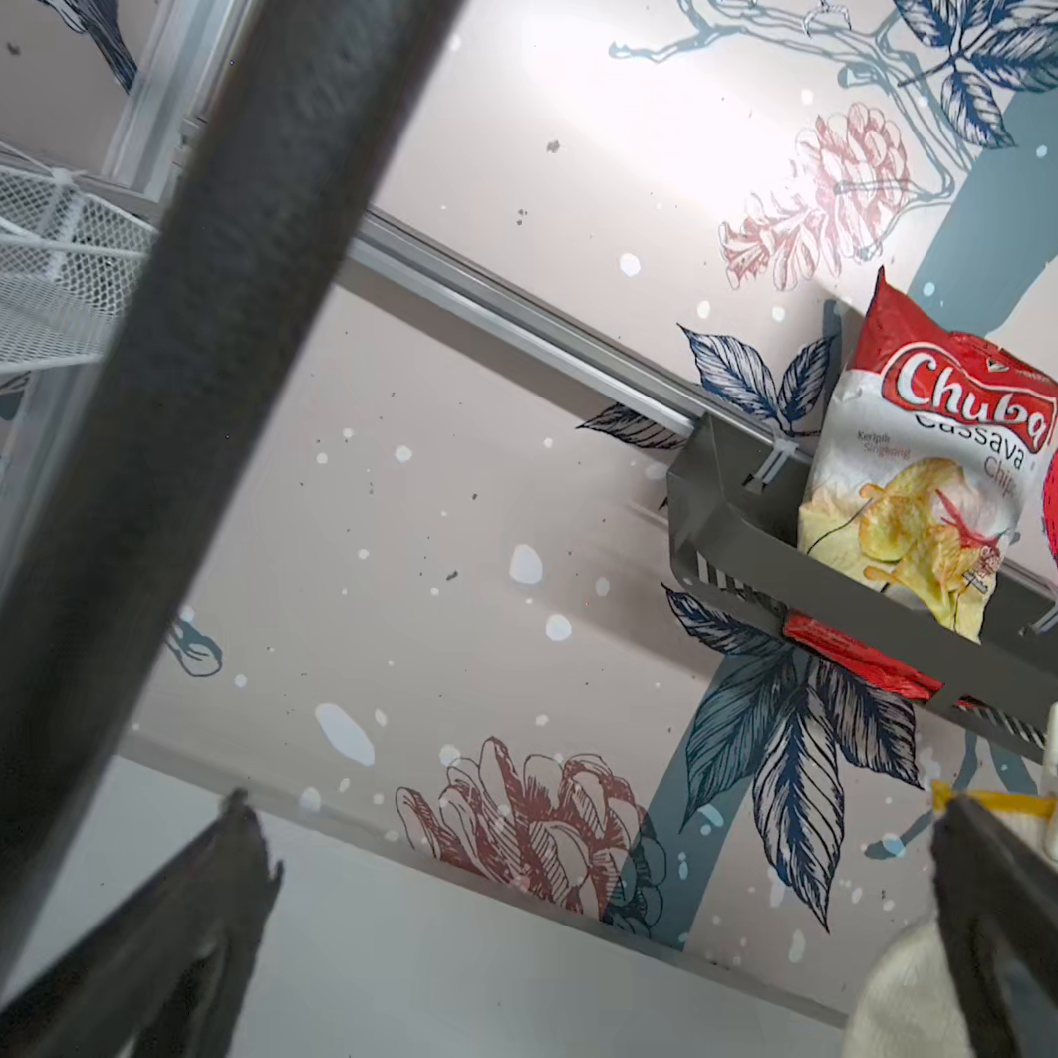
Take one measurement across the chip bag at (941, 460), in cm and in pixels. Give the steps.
Real size ~ 14.4 cm
Opposite edges: (827, 413), (1027, 496)
Size in pixels = sqrt((1027 - 827)**2 + (496 - 413)**2) = 217 px
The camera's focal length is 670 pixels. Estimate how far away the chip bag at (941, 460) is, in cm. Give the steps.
Depth = focal length * real size / size in pixels = 670 * 14.4 / 217 = 44.5 cm
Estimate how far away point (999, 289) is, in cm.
56.8
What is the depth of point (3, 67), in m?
0.333
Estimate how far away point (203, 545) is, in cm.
6.8
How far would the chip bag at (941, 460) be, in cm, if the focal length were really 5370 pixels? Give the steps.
Depth = focal length * real size / size in pixels = 5370 * 14.4 / 217 = 356.4 cm
